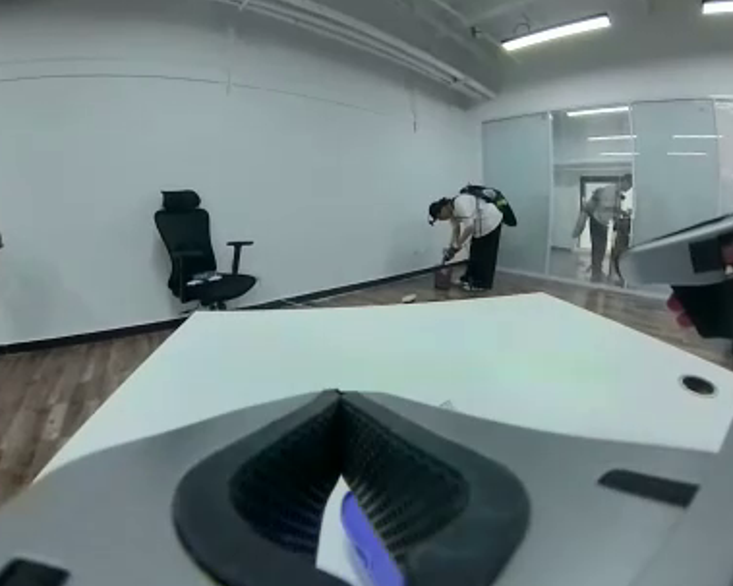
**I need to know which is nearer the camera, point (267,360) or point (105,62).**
Point (267,360).

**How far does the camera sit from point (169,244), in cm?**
175 centimeters.

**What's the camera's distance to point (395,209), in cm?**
348 centimeters.

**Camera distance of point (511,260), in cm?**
429 centimeters.

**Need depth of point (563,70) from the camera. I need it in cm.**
291 centimeters.

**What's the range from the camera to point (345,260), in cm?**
316 centimeters.

